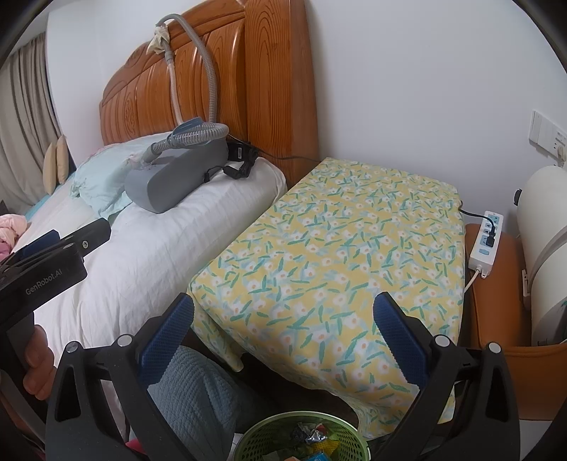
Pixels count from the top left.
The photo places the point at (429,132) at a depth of 0.43 m.
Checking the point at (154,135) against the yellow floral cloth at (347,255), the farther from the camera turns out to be the point at (154,135).
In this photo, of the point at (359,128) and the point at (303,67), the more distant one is the point at (359,128).
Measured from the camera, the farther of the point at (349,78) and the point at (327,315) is the point at (349,78).
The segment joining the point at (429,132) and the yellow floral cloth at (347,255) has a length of 0.41 m.
